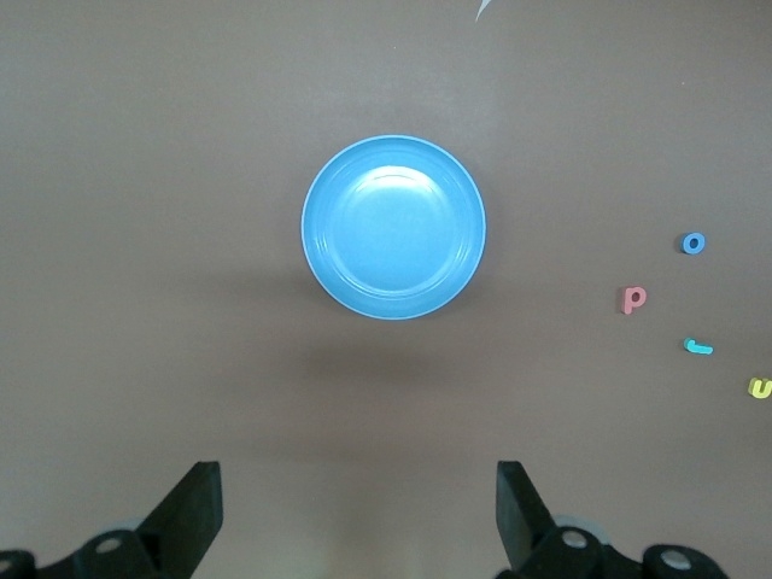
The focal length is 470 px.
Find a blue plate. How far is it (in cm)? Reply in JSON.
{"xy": [392, 226], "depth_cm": 51.9}
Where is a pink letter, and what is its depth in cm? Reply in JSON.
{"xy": [633, 298], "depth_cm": 54.8}
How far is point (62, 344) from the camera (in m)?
0.545
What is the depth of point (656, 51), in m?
0.487
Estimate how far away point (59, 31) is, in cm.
47.4
